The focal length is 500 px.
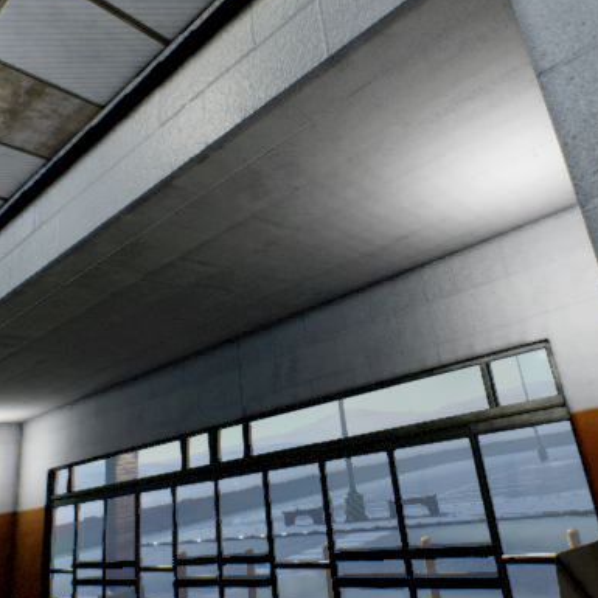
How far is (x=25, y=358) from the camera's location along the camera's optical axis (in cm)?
693

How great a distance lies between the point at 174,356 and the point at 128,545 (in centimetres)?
671

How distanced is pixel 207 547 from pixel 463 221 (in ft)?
63.1

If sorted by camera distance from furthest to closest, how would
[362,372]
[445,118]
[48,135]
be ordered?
1. [362,372]
2. [48,135]
3. [445,118]

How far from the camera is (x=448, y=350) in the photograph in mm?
4930

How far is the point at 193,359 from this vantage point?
26.1 ft

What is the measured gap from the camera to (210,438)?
748 centimetres

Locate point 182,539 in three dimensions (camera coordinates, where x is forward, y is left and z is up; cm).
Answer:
(2333, 492, -1055)

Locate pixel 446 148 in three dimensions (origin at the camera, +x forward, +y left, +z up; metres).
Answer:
(3.19, -1.00, 1.02)

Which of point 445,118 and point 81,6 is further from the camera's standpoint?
point 81,6

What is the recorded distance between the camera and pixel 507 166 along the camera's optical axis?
3473 millimetres

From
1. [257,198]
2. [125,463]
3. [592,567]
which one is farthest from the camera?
[125,463]

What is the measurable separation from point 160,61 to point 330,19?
150 centimetres

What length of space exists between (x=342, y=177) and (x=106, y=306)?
10.3 feet

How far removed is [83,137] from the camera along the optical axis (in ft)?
13.6

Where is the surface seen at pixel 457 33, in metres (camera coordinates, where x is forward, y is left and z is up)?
(2.27, -0.77, 1.29)

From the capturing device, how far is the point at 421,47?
2.35 m

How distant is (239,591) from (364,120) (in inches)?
443

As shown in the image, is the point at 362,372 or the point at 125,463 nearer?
the point at 362,372

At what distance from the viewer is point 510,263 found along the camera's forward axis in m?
4.58

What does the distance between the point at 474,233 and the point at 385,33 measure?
8.96ft

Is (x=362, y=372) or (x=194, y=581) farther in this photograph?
(x=194, y=581)

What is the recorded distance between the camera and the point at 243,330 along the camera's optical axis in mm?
6890
